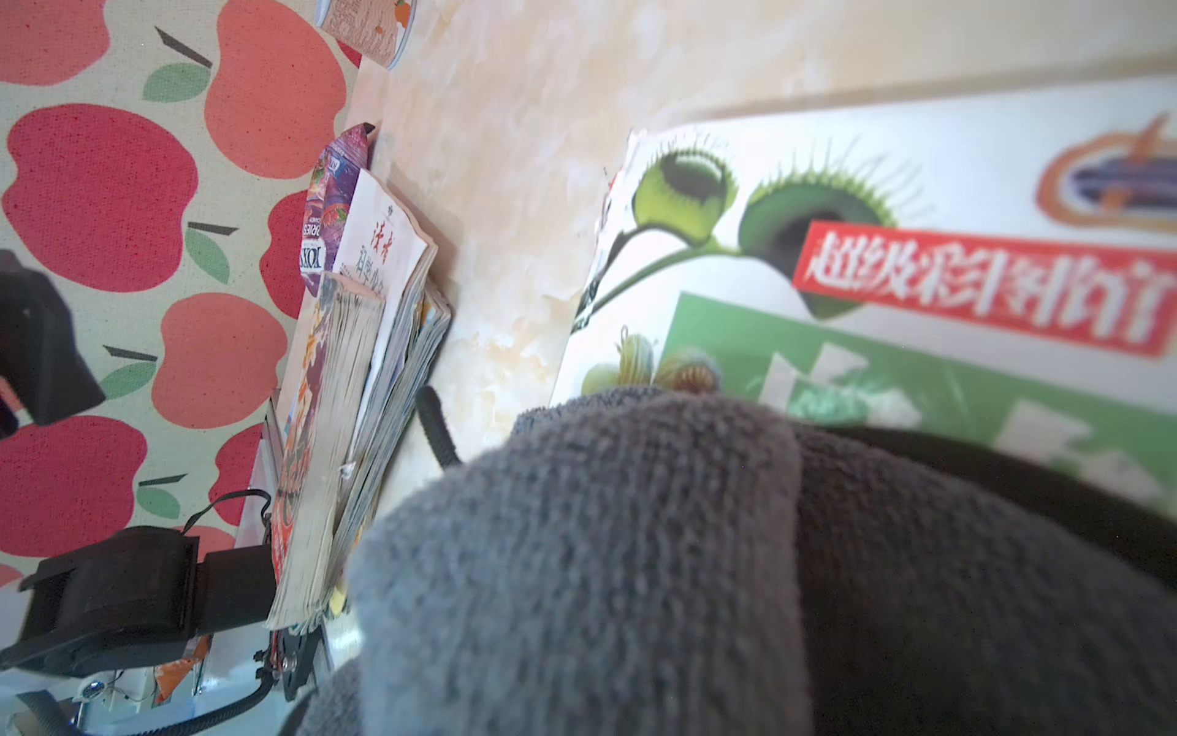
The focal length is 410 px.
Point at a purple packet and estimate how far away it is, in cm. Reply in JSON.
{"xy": [345, 154], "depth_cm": 39.5}
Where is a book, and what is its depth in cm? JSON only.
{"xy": [913, 267], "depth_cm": 7.0}
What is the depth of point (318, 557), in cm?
26.5
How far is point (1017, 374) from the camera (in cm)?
6.0
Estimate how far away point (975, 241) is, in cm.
6.5
